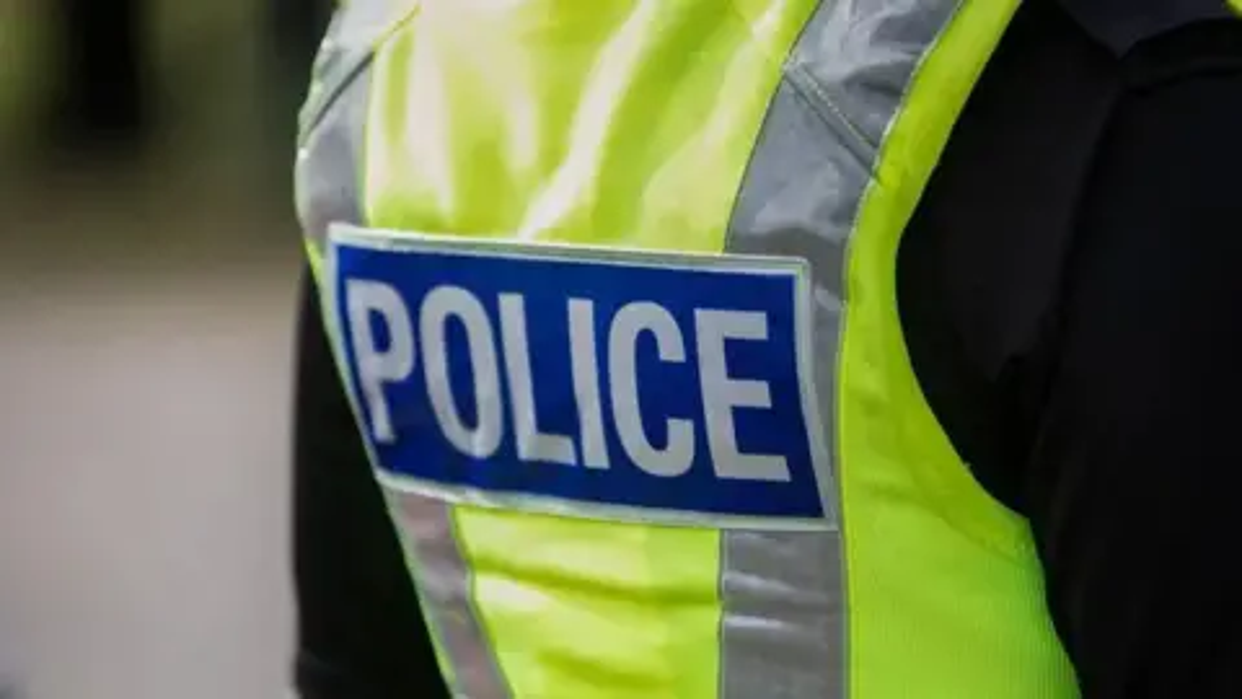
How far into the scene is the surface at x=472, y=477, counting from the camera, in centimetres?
That's 153.8 centimetres.
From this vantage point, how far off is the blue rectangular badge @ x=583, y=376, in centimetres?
Roughly 146.6 centimetres.
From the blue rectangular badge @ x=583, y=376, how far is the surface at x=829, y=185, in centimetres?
approx 15.6 centimetres
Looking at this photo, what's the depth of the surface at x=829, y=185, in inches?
54.2 inches, roughly.
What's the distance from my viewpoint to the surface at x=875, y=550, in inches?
I'd say 55.8 inches.
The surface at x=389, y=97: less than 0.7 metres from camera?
no
